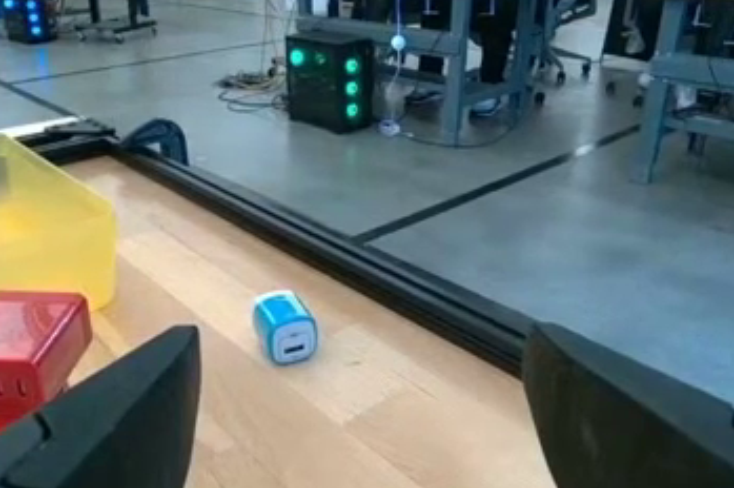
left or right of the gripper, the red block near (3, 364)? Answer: Left
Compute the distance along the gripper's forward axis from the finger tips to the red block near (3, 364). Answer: 13.4 centimetres
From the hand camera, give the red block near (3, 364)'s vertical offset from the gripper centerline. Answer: Down by 8.2 centimetres
